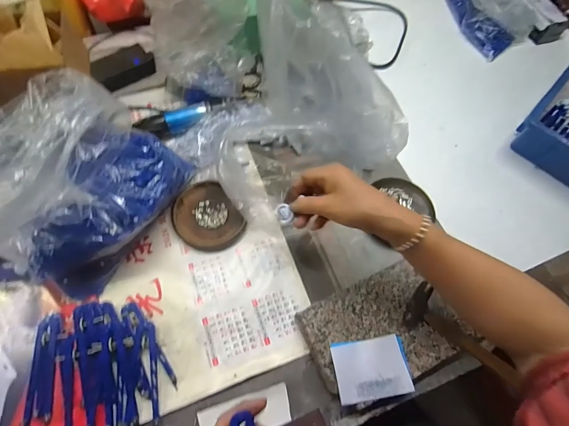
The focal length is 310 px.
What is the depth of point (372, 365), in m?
0.371
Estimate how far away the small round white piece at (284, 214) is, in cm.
39.2
